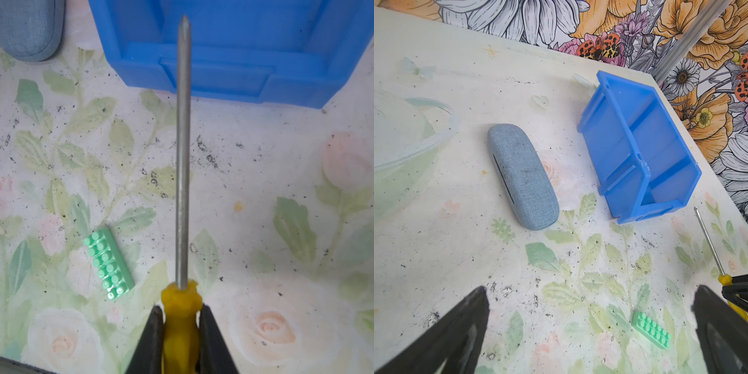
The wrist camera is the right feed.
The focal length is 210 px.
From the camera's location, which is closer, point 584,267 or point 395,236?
point 395,236

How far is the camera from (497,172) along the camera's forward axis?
0.330 metres

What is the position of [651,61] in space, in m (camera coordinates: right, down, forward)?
(0.342, -0.442, 0.733)

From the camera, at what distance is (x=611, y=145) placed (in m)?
0.351

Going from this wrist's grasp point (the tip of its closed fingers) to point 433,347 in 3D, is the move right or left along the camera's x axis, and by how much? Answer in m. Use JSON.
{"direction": "left", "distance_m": 0.051}

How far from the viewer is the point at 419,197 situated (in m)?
0.279

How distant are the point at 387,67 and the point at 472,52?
0.141 m

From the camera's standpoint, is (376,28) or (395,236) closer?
(395,236)

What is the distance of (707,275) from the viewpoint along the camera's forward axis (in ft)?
1.275

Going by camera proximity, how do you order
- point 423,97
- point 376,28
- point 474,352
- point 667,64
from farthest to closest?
point 667,64
point 376,28
point 423,97
point 474,352

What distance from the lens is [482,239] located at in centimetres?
28.0

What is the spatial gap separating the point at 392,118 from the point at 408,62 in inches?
4.30

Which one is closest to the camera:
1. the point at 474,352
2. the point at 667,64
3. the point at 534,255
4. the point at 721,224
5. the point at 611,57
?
the point at 474,352

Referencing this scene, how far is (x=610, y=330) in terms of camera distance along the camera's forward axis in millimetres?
279

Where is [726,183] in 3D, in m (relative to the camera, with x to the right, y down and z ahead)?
(0.560, -0.011, 0.633)

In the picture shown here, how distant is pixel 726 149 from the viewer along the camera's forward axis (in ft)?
2.039

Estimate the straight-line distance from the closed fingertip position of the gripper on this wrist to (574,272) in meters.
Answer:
0.214

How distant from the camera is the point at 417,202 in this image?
0.905 feet

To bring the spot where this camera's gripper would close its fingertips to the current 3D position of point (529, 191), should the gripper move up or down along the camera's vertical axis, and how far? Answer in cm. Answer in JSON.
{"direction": "up", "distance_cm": 4.4}

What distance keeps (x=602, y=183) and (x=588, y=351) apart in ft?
0.746

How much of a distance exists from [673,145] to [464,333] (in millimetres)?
415

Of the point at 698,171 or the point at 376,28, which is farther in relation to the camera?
the point at 376,28

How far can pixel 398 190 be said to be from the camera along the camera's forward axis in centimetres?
27.4

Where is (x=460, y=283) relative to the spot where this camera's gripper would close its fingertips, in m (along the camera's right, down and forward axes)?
(-0.121, 0.050, 0.157)

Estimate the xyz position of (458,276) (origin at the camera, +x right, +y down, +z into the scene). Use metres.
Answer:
(-0.109, 0.092, 0.254)

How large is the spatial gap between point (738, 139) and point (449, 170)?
30.57 inches

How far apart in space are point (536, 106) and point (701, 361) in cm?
49.9
